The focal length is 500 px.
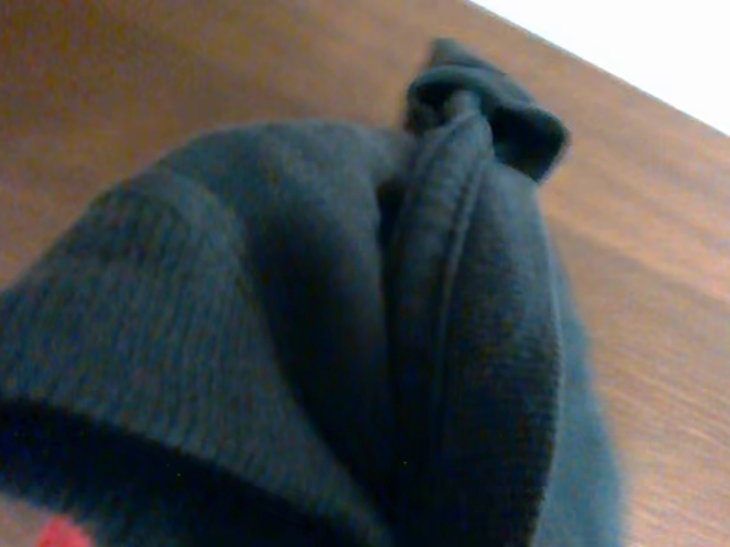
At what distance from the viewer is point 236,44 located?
1.123 feet

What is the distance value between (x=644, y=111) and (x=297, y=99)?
0.275 meters

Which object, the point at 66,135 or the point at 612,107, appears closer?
the point at 66,135

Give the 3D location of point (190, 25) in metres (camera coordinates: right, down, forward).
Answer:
(-0.117, -0.168, 0.342)

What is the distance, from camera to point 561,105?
370mm

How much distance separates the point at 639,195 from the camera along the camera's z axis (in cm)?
35.7

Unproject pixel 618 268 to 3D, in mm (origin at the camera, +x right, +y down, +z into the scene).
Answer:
(179, -4, 335)

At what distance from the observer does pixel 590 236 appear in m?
0.339

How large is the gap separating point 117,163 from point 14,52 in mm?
97

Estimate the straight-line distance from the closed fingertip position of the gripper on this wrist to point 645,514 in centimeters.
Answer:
27.8

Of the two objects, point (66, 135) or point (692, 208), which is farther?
point (692, 208)

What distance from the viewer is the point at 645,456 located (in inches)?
11.73

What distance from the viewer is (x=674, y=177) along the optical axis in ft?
1.203

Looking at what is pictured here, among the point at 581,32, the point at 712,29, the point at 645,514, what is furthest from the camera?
the point at 581,32

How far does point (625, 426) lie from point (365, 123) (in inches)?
10.35

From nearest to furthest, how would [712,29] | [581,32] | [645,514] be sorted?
[645,514] < [712,29] < [581,32]

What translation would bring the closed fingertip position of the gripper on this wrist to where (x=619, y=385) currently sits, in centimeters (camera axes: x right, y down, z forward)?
(16.0, 3.9, 21.5)

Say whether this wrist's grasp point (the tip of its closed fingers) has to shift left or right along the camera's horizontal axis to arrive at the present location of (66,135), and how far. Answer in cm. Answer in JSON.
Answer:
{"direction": "left", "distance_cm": 18.3}

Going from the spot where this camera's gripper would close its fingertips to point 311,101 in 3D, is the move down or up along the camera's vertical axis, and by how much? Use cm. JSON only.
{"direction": "up", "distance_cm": 15.1}

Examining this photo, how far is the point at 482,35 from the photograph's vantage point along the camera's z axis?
0.378m

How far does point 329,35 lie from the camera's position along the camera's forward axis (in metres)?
0.356

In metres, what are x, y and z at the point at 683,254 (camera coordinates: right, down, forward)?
(0.237, -0.014, 0.347)

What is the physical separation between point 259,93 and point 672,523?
0.381 metres

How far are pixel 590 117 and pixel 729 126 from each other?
128 millimetres

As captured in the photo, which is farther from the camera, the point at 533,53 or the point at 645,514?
the point at 533,53

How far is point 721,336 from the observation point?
0.332m

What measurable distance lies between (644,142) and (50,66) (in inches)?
16.42
